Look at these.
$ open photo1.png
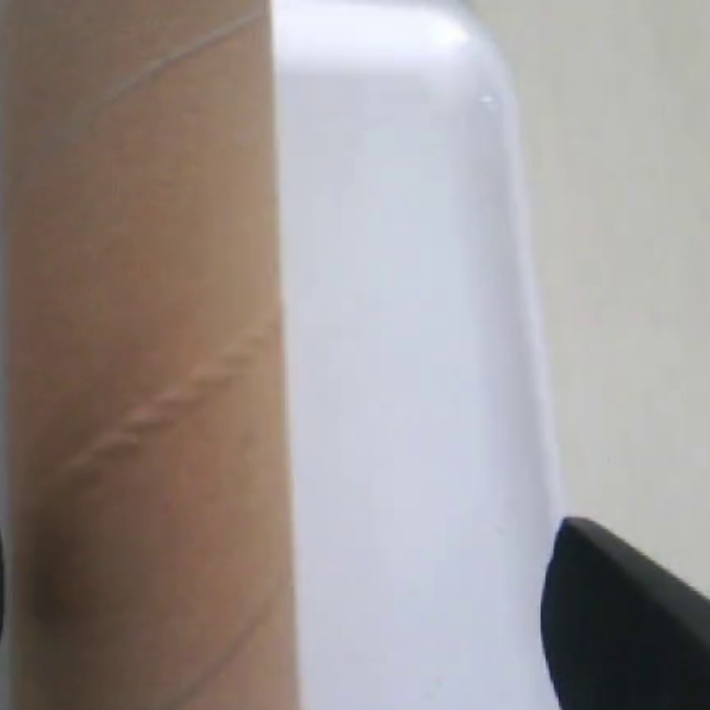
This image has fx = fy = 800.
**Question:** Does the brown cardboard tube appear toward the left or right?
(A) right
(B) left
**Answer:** B

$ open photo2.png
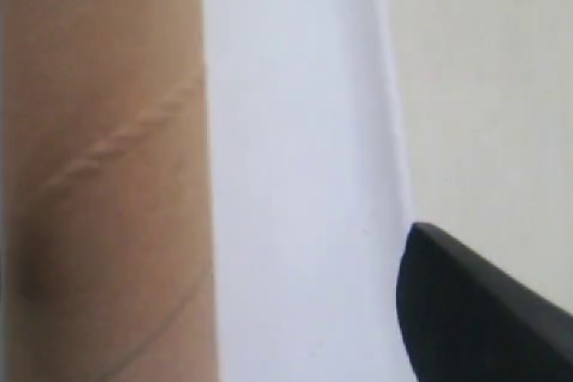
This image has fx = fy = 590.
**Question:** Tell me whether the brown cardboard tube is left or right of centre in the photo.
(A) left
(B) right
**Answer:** A

